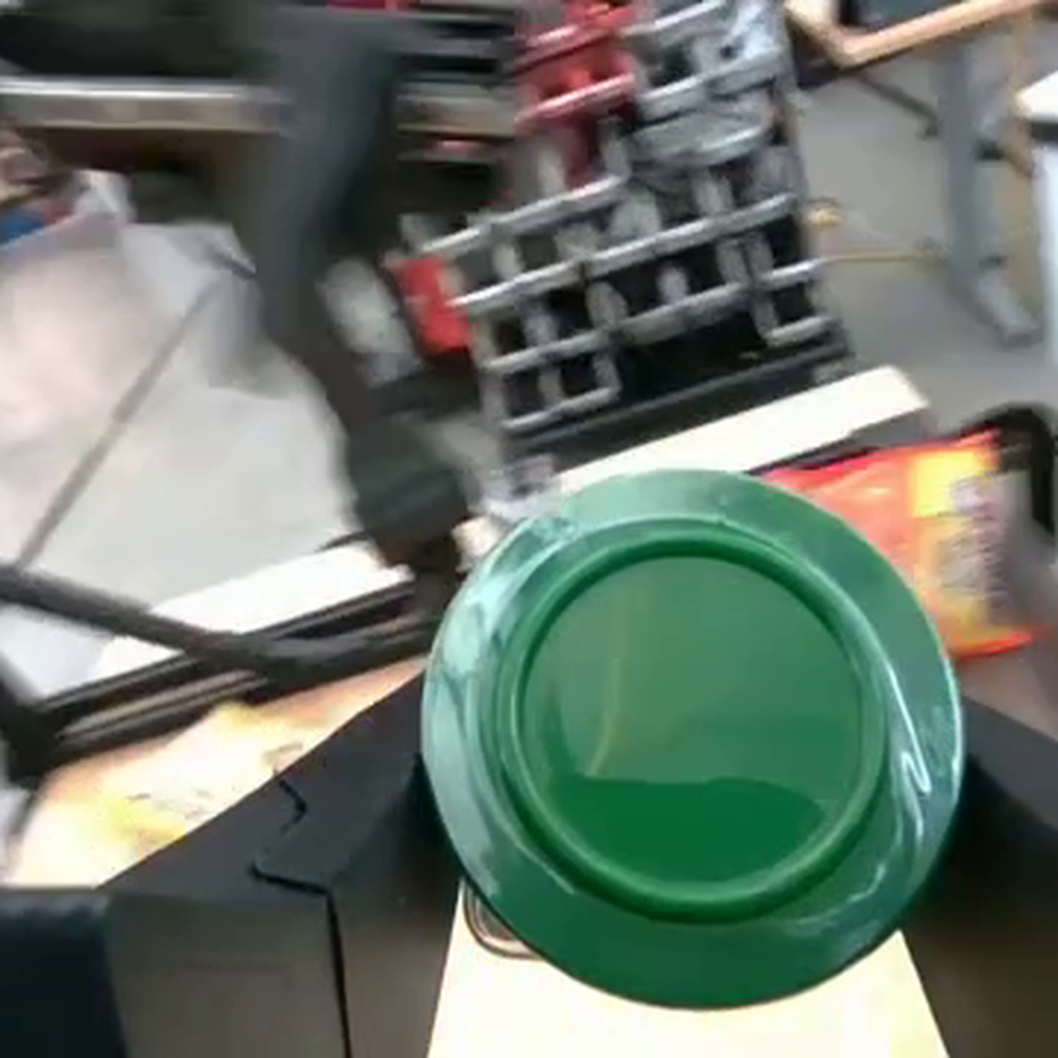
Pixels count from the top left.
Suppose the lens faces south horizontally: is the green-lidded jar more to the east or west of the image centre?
West
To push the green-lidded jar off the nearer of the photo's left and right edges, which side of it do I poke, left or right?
Left
